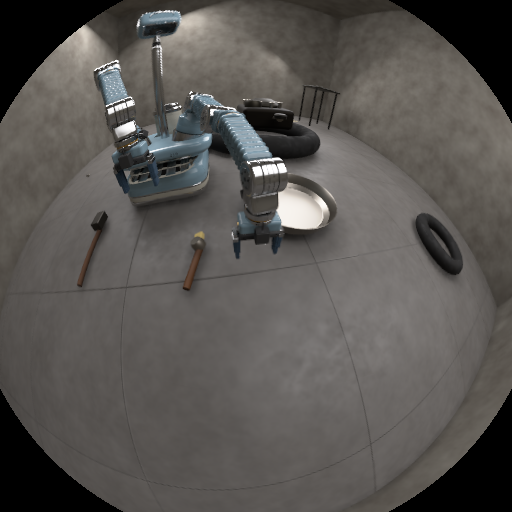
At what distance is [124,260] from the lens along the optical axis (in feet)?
1.839

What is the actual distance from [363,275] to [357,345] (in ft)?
0.912

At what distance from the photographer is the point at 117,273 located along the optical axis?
1.718 ft

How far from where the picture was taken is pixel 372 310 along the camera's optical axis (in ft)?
1.651

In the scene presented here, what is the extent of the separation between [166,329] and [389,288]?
826 mm

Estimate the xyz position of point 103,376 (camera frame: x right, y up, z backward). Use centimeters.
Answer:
(-48.4, -38.3, -30.0)

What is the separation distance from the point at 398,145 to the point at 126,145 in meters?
3.054

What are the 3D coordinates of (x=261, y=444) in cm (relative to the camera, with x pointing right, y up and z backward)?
(1.4, -49.1, -25.9)

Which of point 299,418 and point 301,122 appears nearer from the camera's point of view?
point 299,418

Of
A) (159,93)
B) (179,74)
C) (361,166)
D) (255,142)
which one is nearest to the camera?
(255,142)

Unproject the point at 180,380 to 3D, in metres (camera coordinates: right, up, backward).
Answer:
(-0.204, -0.337, -0.354)

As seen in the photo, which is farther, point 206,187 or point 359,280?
point 206,187

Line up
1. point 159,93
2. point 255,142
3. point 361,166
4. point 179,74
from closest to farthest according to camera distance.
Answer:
1. point 255,142
2. point 159,93
3. point 361,166
4. point 179,74

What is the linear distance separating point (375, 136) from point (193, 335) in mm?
3439

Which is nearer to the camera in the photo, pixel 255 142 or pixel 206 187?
pixel 255 142

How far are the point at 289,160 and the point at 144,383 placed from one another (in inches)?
57.88

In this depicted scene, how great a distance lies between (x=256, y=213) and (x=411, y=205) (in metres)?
1.556

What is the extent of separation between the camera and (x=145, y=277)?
529mm

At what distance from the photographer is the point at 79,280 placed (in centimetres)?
45.2

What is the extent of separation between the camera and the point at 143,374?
0.342 meters

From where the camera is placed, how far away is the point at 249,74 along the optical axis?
208.3 cm

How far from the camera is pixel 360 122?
2.093 m

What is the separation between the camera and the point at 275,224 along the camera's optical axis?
37.6 centimetres
